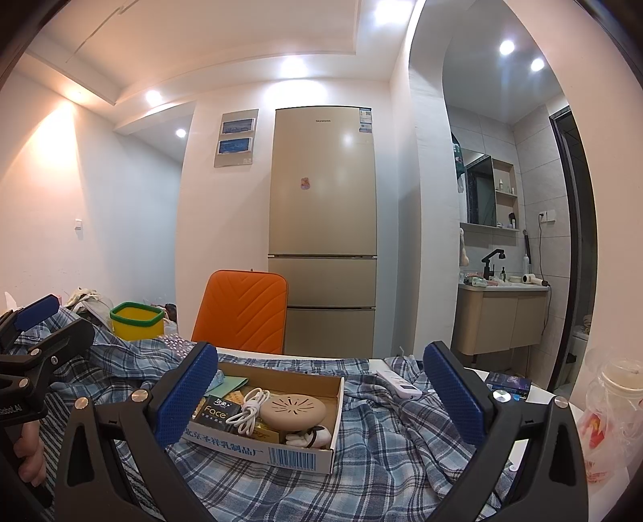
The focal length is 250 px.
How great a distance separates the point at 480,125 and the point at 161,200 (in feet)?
12.508

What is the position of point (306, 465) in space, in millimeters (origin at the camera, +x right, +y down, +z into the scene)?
(-15, 199, 195)

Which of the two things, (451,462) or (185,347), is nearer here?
(451,462)

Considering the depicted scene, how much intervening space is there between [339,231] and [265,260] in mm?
724

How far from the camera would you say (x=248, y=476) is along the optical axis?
0.609 feet

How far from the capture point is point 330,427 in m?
0.286

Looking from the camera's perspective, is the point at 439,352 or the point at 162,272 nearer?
the point at 439,352

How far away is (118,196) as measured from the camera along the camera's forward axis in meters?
2.039

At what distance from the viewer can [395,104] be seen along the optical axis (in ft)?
4.821

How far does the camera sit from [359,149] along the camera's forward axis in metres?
1.120

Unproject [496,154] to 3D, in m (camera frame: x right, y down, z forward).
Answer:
(1.499, -0.999, 1.541)

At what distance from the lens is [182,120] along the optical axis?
1.958 meters

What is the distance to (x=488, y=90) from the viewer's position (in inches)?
47.13

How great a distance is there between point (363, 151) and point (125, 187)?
2.760 meters

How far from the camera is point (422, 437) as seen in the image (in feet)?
0.777

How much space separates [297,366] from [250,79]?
218.9cm

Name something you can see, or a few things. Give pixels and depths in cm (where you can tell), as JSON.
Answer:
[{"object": "orange chair", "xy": [245, 309], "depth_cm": 75.3}, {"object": "bag", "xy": [615, 401]}, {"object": "white remote", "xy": [397, 383], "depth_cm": 36.0}, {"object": "shallow cardboard box", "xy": [281, 456], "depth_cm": 19.7}]

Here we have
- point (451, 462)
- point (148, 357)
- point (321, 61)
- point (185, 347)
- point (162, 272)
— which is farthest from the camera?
point (162, 272)
